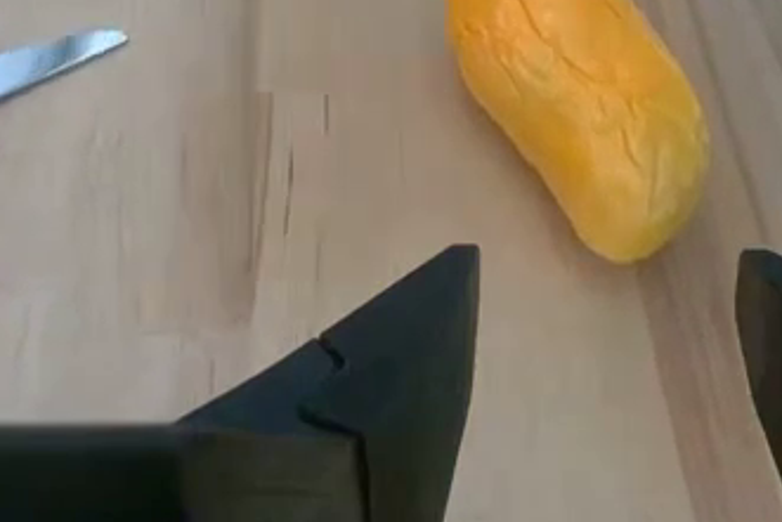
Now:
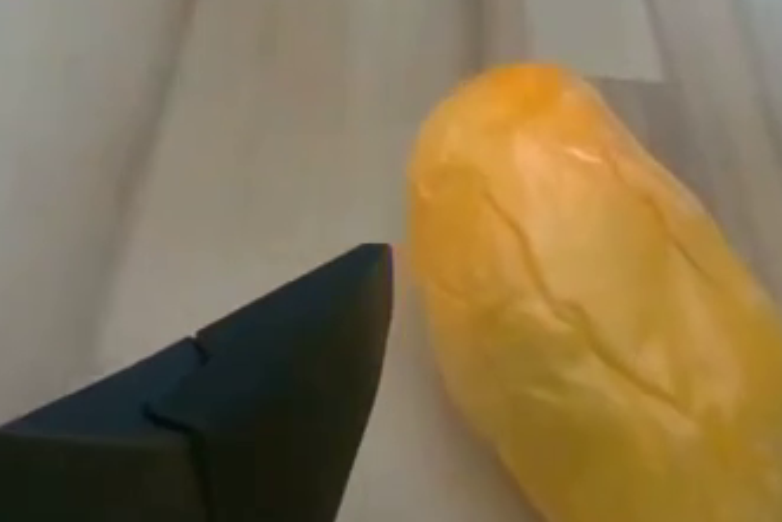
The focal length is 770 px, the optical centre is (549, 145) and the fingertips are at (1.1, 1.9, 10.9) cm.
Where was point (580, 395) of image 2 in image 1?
[558, 85]
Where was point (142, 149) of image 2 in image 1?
out of view
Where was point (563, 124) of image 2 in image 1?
out of view
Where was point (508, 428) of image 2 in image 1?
[515, 108]
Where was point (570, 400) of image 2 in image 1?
[552, 88]
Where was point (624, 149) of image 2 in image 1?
out of view
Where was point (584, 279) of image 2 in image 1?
[559, 23]
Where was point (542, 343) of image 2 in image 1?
[536, 58]
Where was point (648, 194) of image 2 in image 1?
out of view
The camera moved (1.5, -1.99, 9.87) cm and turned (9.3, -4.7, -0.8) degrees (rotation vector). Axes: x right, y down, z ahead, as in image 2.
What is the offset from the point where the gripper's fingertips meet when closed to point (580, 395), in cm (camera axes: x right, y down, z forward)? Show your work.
Same point in image 1: (558, 85)
Lens distortion: small
Corrected for the turn = (558, 85) rotated by (-9.3, 4.7, 0.8) degrees = (622, 211)
Shift in y = 211 - 395 = -184 px
Pixels from centre = 211 - 145 = 66 px
Depth = (focal length * move down - pixels from centre * move ahead) / shift = (770 * (-1.99) - 66 * 9.87) / (-184) = (-1532.3 - 651.42) / (-184) = -2183.72 / (-184) = 11.9 cm
Right of the camera = (x - centre x) * depth / focal length = (580 - 549) * 11.9 / 770 = 0.5 cm
Down from the camera = (y - centre y) * depth / focal length = (395 - 145) * 11.9 / 770 = 3.9 cm
Offset = (right, down, depth) - fingertips = (0.5, 3.9, 11.9) - (1.1, 1.9, 10.9) = (-0.6, 2.0, 1.0) cm
Between the fingers? no
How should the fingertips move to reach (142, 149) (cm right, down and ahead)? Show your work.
Same point in image 1: out of view, so can't triangulate
Estimated depth ≈ 17.6 cm
Right of the camera = (x - centre x) * depth / focal length = (142 - 549) * 17.6 / 770 = -9.3 cm
Down from the camera = (y - centre y) * depth / focal length = (149 - 145) * 17.6 / 770 = 0.1 cm
Offset = (right, down, depth) - fingertips = (-9.3, 0.1, 17.6) - (1.1, 1.9, 10.9) = (-10.4, -1.8, 6.7) cm
Between the fingers? no
